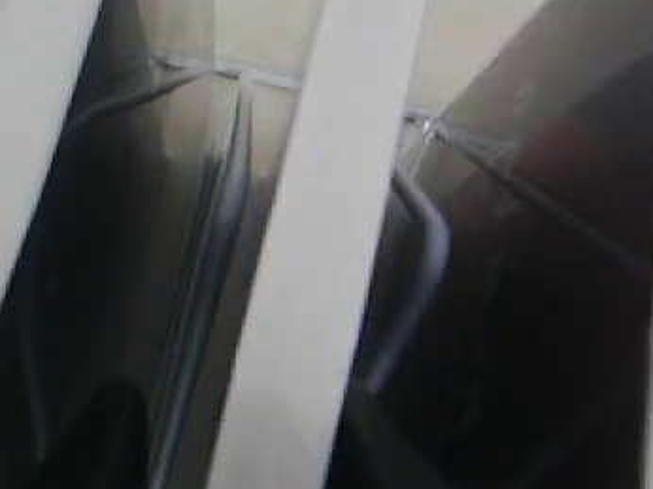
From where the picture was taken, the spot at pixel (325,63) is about one hundred two millimetres away.
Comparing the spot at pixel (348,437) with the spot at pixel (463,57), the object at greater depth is the spot at pixel (463,57).
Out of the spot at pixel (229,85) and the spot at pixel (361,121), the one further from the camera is the spot at pixel (229,85).
